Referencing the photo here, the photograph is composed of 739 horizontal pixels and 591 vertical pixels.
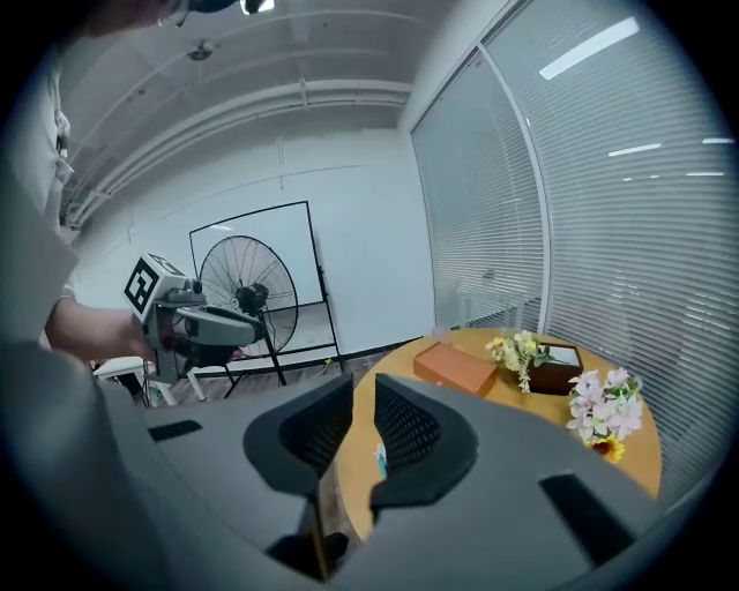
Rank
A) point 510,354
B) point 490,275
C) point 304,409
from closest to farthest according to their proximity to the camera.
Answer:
point 304,409, point 510,354, point 490,275

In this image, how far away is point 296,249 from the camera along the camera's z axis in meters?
1.50

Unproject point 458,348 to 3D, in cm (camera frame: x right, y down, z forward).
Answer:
(40.6, 25.2, 69.4)

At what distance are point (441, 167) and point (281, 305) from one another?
64.97 inches

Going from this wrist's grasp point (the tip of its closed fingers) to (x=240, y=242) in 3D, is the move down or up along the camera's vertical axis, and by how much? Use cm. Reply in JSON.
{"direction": "up", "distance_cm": 35.1}

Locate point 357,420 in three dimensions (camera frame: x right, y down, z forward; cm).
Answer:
(-2.8, 38.7, 44.7)

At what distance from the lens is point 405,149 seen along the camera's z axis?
1.63 metres

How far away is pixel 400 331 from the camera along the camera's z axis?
2.07 m

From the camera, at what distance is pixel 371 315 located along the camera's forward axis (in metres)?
1.97

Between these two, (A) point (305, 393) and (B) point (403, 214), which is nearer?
(A) point (305, 393)

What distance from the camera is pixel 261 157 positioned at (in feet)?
4.91

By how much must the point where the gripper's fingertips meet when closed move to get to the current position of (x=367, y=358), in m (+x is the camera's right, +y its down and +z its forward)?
(0.018, 0.790, 1.980)

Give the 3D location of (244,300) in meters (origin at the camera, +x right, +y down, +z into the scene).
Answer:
(-0.812, 0.065, 1.015)

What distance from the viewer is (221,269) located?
0.94 m

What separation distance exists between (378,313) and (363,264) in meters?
0.58

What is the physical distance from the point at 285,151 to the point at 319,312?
183.9 centimetres

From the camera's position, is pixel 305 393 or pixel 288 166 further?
pixel 288 166

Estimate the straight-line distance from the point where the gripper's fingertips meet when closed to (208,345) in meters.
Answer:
0.19

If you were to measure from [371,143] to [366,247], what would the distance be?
1263 millimetres

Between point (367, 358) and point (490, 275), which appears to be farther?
point (367, 358)

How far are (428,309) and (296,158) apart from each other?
2345mm

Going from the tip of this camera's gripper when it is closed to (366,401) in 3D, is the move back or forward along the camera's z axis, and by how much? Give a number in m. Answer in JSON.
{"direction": "forward", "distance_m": 0.415}

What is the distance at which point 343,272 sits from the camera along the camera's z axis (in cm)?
183.9

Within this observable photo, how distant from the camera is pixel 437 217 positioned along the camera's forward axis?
4.912ft

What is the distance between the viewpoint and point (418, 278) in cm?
196.8

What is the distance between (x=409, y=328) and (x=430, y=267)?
77.8cm

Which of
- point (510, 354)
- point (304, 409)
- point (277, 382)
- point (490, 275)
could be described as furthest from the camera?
point (277, 382)
